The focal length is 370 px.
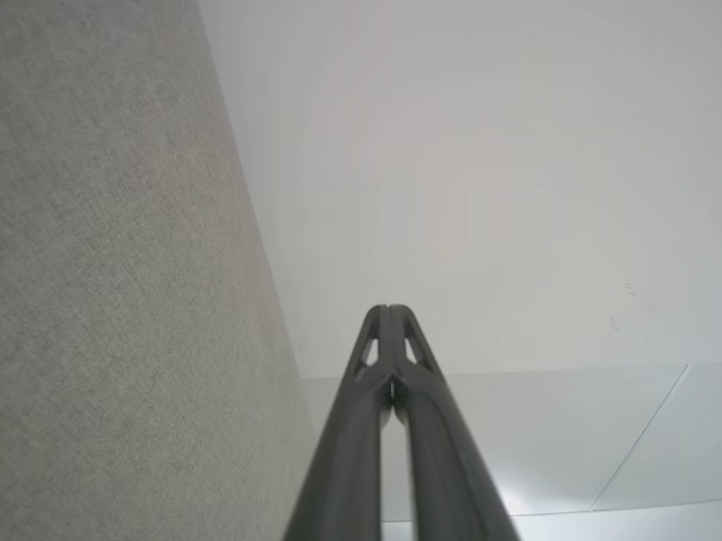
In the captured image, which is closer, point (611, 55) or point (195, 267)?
point (195, 267)

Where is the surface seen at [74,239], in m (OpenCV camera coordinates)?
(-0.130, -0.014, 0.173)

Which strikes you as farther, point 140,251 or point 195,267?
point 195,267

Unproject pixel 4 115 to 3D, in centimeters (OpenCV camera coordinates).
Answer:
(-13.7, -5.9, 14.1)

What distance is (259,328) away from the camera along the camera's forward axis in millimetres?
402

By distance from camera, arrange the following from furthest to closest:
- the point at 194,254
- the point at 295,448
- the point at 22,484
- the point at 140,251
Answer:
the point at 295,448
the point at 194,254
the point at 140,251
the point at 22,484

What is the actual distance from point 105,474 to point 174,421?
0.06 meters

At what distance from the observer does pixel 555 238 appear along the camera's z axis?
556mm

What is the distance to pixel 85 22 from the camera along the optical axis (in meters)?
0.18

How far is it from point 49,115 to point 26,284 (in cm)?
7.3

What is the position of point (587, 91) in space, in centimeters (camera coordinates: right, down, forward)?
(28.0, -22.5, 42.7)

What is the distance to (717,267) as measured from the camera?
1.808 ft

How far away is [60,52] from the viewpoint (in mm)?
166

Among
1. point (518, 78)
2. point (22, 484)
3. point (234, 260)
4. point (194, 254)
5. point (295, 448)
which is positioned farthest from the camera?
point (295, 448)

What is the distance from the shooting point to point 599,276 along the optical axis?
1.925ft

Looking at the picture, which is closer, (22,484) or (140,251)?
(22,484)

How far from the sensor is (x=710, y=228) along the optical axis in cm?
51.1

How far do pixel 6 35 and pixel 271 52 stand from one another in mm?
371

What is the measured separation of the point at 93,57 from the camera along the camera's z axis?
0.608 feet

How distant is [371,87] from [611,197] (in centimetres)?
37.6

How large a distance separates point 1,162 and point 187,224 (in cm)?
12.6

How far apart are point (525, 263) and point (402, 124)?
302 millimetres

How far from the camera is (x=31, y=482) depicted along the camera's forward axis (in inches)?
5.99
